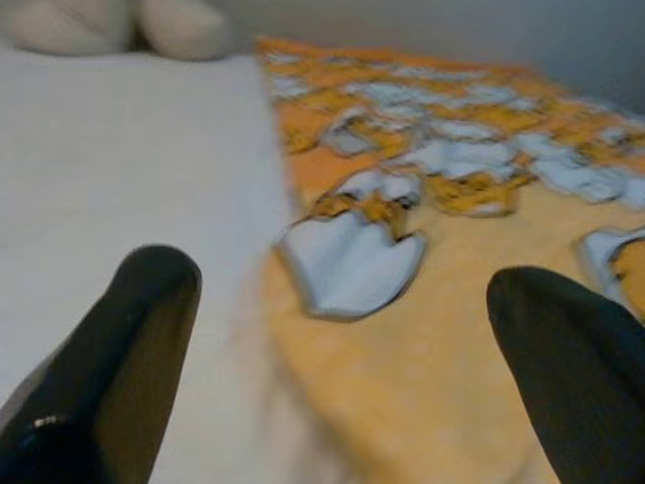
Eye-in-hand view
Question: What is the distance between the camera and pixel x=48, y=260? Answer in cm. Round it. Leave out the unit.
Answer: 36

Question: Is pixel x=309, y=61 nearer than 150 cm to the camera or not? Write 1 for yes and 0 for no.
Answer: 1

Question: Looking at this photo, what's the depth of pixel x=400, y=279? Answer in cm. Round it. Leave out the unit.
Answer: 34

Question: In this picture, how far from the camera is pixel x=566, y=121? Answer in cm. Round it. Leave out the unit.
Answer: 86

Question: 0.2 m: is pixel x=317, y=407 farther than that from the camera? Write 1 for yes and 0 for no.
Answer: 1

